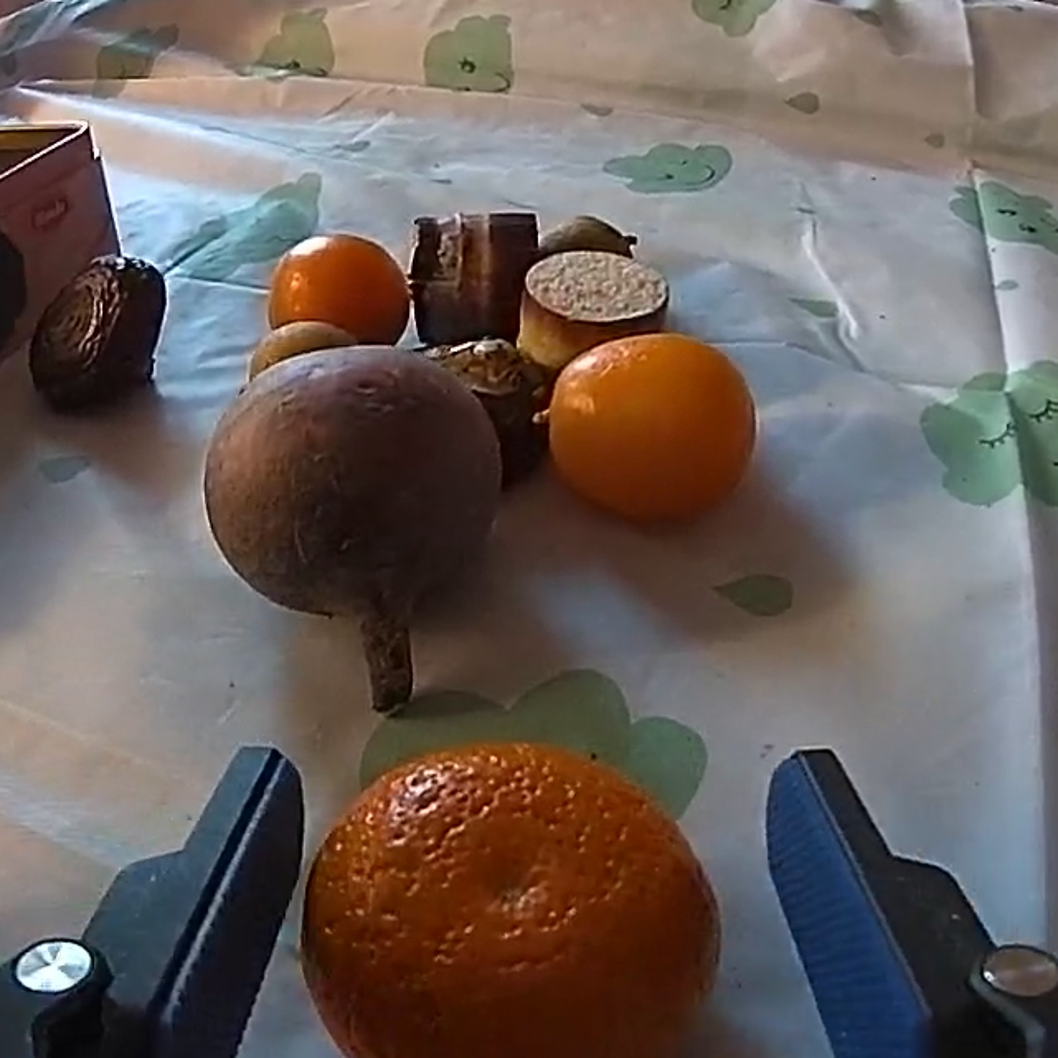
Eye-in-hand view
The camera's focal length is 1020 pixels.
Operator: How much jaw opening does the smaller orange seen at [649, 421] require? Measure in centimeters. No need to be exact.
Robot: It's about 4 cm across.
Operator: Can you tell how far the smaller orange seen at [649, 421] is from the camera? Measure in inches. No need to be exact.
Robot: 7 in, roughly.
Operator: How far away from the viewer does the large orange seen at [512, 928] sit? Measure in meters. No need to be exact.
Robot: That's 0.09 m.
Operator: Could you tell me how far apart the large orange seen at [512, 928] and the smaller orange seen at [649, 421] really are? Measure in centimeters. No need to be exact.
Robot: ~11 cm
